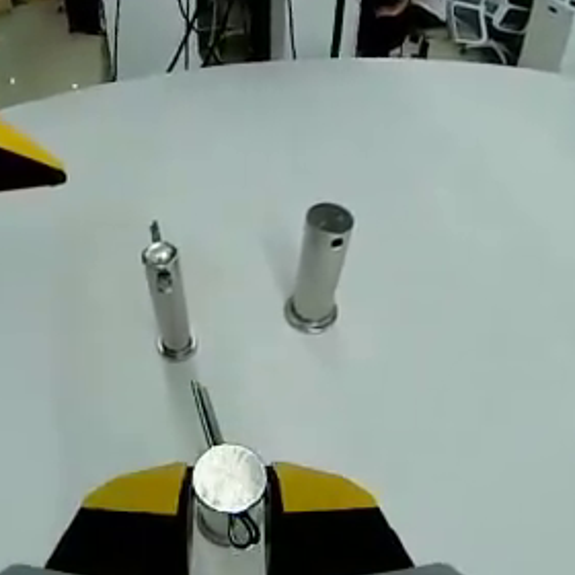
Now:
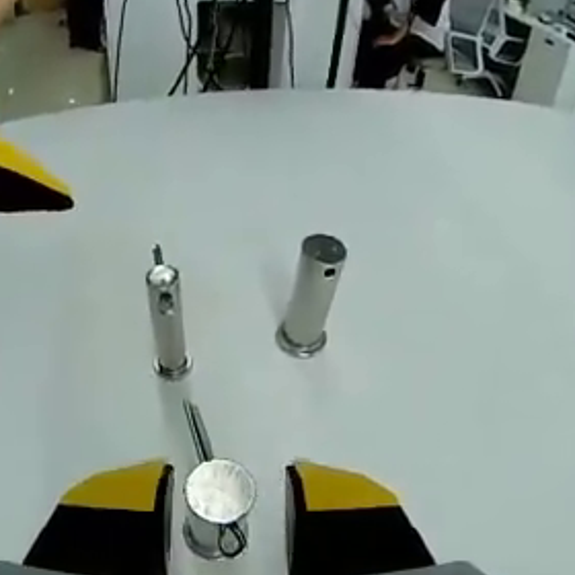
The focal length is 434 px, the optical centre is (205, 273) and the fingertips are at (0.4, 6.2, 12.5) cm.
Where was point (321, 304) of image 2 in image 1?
[329, 277]
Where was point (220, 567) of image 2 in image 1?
[231, 560]
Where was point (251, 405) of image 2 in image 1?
[259, 384]
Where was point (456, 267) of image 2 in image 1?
[466, 236]
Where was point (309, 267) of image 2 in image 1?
[315, 238]
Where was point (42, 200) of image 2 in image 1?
[34, 176]
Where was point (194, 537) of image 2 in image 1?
[205, 525]
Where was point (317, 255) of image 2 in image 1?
[322, 225]
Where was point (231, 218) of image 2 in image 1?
[233, 192]
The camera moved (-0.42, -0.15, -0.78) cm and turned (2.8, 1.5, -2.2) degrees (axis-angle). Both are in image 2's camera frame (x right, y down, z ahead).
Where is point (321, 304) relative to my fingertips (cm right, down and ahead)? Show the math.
In image 1: (329, 277)
Lens distortion: small
Corrected for the turn = (329, 277) rotated by (-2.8, -1.5, 2.2) degrees = (316, 303)
Shift in x = 316 - 321 = -5 px, too small to triangulate
Depth by eye ~ 19.5 cm
Right of the camera ~ 5.4 cm
Down from the camera ~ 1.4 cm
From the fingertips = (right, down, depth) - fingertips = (5.4, 1.4, 19.5) - (0.4, 6.2, 12.5) = (5.0, -4.8, 7.0) cm
Between the fingers? no
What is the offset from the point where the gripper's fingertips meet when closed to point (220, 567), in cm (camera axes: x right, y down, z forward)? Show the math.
In image 1: (231, 560)
Lens distortion: too large to triangulate
Depth by eye ~ 14.5 cm
Right of the camera ~ 0.6 cm
Down from the camera ~ 11.8 cm
From the fingertips = (right, down, depth) - fingertips = (0.6, 11.8, 14.5) - (0.4, 6.2, 12.5) = (0.2, 5.6, 2.0) cm
Between the fingers? no
